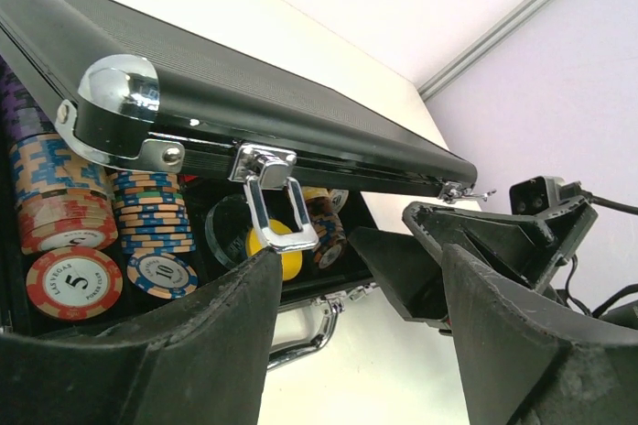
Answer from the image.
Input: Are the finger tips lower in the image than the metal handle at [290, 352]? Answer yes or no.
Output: no
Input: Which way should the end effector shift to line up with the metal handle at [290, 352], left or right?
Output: left
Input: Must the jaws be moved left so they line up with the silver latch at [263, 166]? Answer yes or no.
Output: yes
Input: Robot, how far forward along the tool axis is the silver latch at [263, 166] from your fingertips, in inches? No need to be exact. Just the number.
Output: 1
